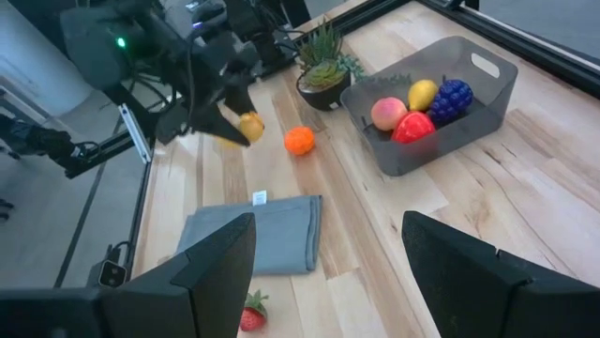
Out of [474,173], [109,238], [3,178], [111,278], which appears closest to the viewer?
[474,173]

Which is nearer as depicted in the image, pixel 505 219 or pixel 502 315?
pixel 502 315

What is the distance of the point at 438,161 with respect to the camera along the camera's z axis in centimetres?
41.7

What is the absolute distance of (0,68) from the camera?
3.333 metres

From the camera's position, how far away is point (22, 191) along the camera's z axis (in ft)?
9.996

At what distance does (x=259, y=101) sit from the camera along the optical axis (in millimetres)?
695

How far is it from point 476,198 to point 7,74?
15.597 feet

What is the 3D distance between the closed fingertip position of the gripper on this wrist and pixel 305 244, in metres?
0.299

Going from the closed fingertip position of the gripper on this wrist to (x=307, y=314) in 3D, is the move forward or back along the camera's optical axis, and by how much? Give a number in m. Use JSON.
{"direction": "forward", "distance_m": 0.246}

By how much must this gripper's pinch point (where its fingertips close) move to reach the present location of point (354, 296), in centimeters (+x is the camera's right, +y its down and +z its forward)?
(5.0, 12.5, 23.9)

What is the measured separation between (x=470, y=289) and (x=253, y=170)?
0.501 metres

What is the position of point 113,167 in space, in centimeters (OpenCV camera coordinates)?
(-162.3, -3.0, 261.2)

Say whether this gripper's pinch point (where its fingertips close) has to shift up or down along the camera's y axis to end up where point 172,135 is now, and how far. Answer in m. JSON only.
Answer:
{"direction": "up", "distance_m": 0.060}

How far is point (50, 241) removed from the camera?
7.436 feet

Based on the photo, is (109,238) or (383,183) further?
(109,238)

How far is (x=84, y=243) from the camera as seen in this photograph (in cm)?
208.1

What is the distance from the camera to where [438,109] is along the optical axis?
42.9 cm

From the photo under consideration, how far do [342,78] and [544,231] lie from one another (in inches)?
14.05

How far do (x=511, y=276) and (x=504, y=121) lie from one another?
0.434 m

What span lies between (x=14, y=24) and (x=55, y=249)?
2.709 metres

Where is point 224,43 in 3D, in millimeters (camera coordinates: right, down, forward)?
(-91, -150, 359)

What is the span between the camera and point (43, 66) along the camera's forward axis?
11.461 feet

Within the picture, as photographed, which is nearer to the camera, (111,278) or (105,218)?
(111,278)

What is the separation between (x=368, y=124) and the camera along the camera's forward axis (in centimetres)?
50.3

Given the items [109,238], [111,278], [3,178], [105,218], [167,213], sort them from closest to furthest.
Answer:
1. [111,278]
2. [167,213]
3. [109,238]
4. [105,218]
5. [3,178]

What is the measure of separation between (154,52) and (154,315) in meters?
0.391

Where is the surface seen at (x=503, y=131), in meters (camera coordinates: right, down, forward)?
(0.271, -0.052, 0.405)
